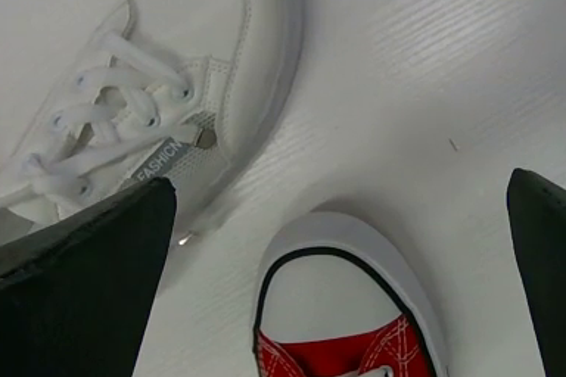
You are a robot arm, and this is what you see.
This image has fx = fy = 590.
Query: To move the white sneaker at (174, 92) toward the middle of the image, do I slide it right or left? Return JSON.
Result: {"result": "right"}
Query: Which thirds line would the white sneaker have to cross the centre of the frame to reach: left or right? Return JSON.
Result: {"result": "right"}
